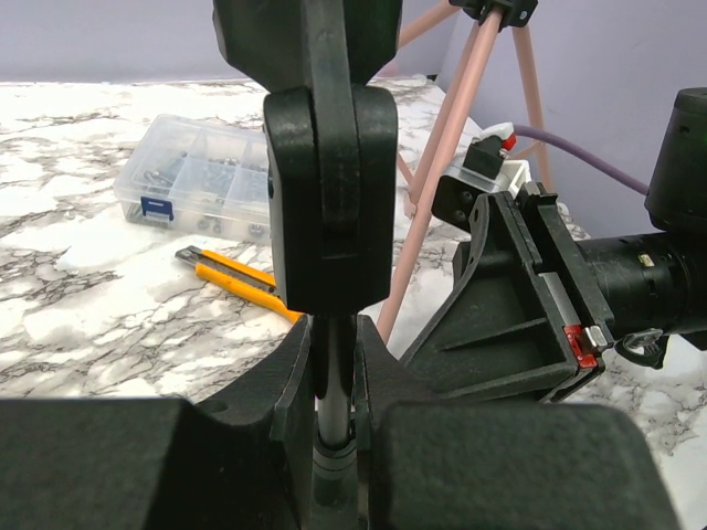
the spot at [489, 382] z-depth	174 mm
estimated 3D distance, the spot at [151, 128] to the spot at [305, 371]	443 mm
dist the spot at [361, 146] to the spot at [674, 251]	212 mm
the spot at [59, 381] vs the spot at [361, 146] farther	The spot at [59, 381]
the spot at [280, 484] range from camera	69 mm
